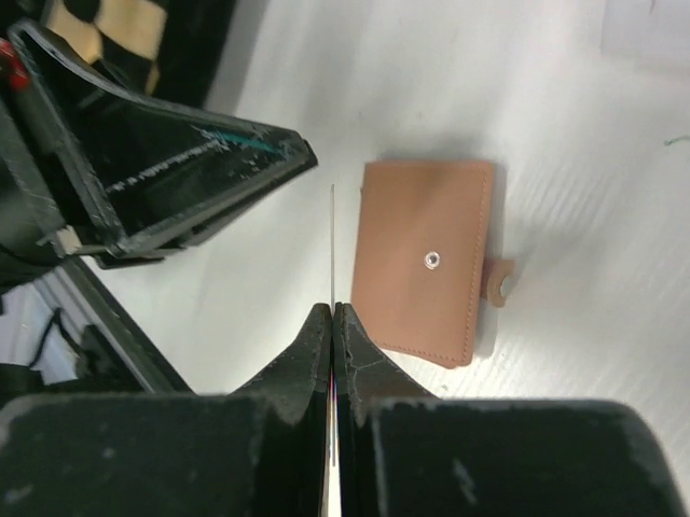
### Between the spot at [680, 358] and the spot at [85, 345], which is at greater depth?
The spot at [85, 345]

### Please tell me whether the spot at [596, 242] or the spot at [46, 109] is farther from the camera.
The spot at [596, 242]

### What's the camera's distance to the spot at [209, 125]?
Around 7.3 inches

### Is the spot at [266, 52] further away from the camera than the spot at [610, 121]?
Yes

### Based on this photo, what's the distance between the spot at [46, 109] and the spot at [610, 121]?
Around 9.3 inches

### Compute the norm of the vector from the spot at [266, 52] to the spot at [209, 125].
Around 7.2 inches

